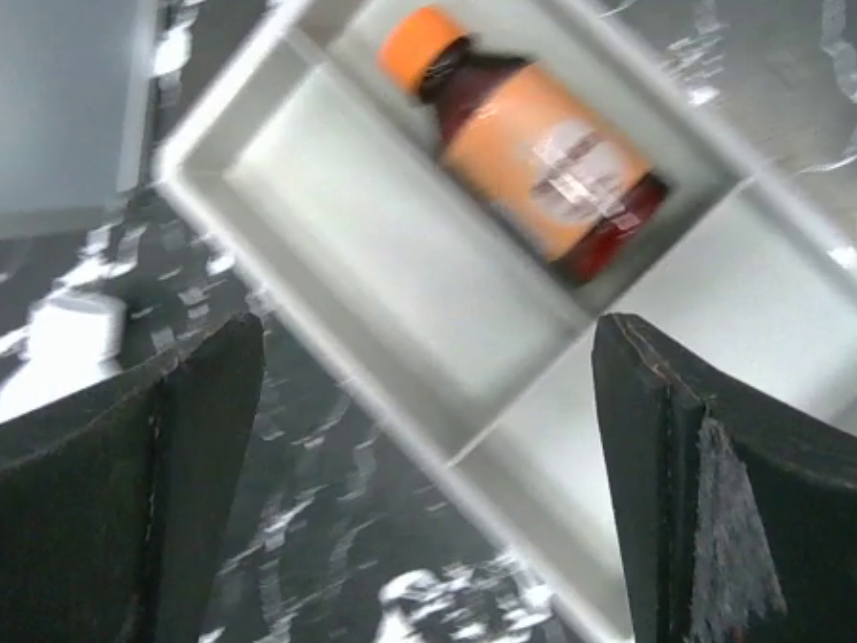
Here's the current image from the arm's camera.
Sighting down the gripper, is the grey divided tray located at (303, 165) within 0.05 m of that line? no
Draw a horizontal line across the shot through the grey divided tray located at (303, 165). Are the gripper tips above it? no
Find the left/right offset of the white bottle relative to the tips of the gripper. left: 0.140 m
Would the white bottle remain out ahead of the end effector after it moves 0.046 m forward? yes
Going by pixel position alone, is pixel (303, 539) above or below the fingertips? below
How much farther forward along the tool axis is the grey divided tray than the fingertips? 0.124 m
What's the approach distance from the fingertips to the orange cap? 0.119 m
